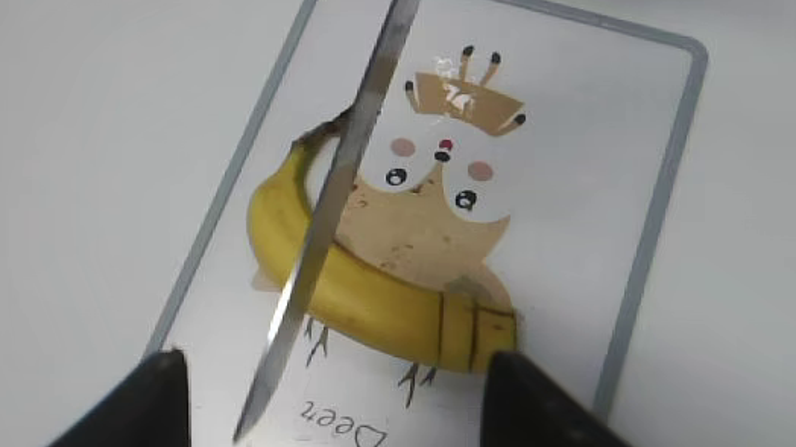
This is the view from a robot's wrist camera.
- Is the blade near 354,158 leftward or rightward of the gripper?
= right
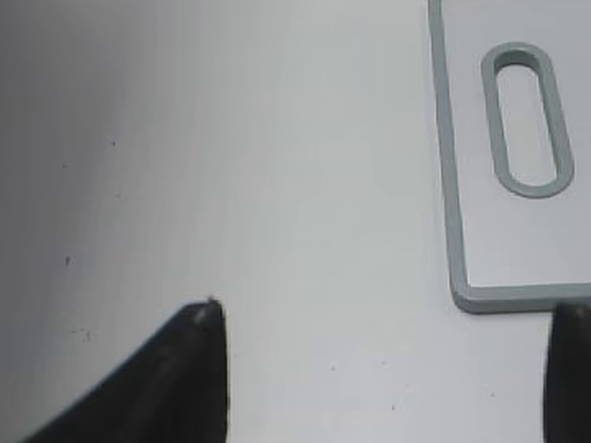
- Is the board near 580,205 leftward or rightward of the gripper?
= right
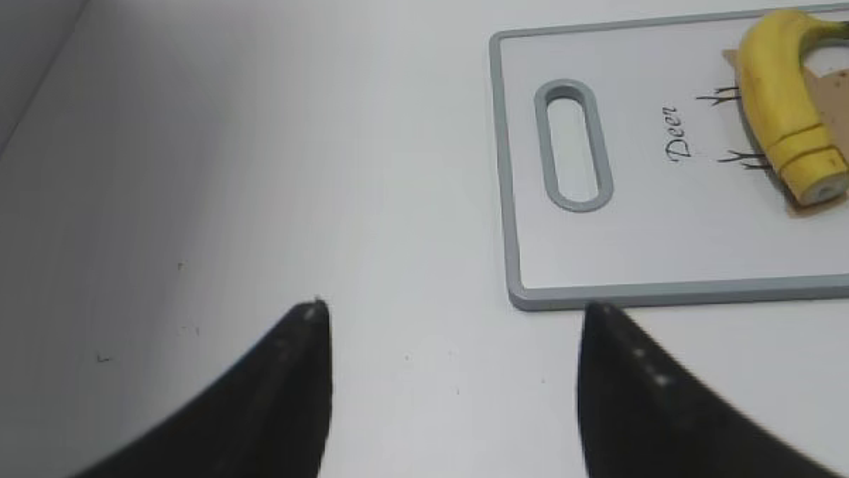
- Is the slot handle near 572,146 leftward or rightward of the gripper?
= right
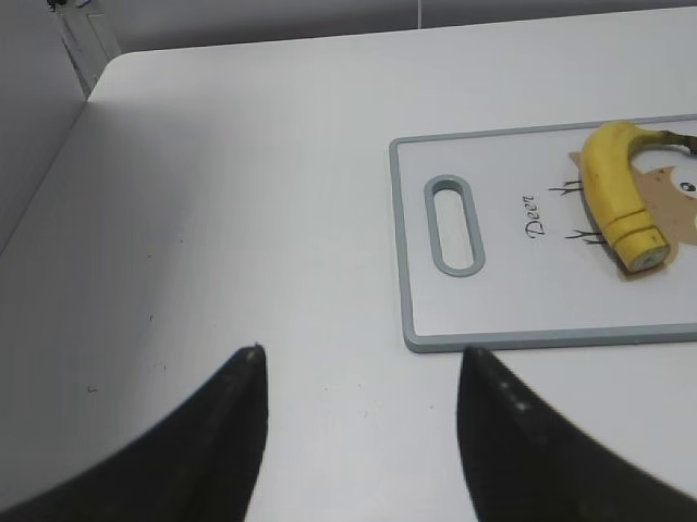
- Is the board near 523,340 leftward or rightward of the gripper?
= right
